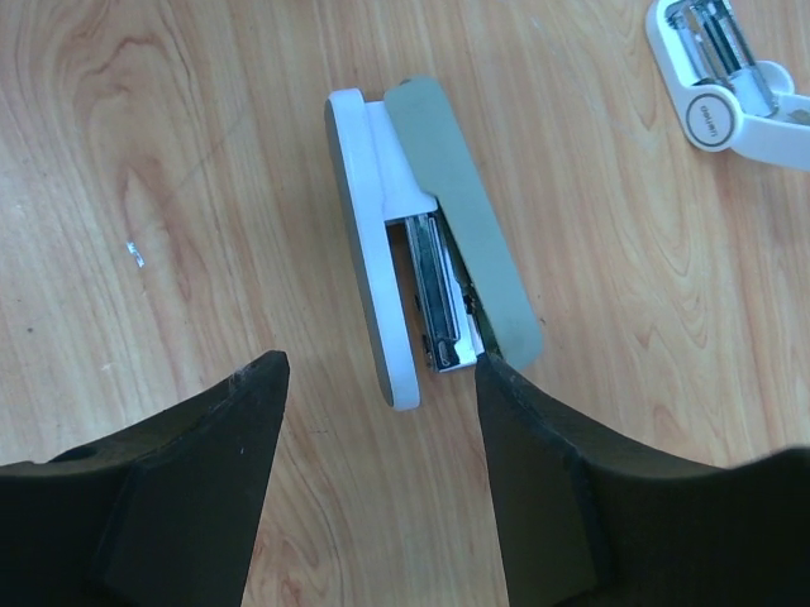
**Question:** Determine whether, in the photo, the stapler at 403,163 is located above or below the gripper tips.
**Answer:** above

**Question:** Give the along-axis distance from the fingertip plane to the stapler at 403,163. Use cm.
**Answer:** about 5.2 cm

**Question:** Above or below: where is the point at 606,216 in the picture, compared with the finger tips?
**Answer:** above

